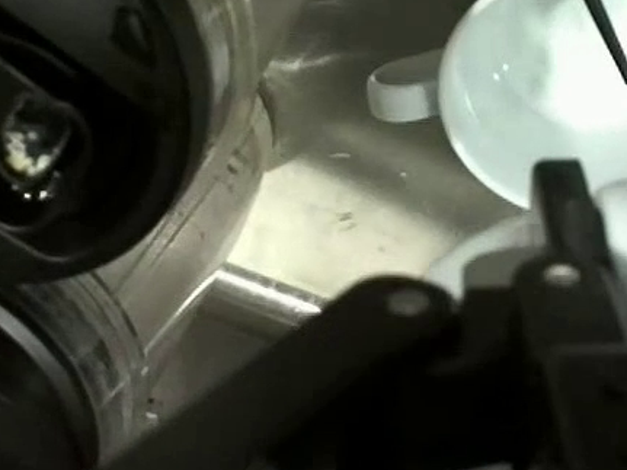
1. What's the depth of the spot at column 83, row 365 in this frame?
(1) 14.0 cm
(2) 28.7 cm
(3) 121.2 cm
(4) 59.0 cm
2
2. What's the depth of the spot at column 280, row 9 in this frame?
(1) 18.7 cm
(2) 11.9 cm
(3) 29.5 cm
3
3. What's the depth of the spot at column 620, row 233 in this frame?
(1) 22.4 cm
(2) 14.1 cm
2
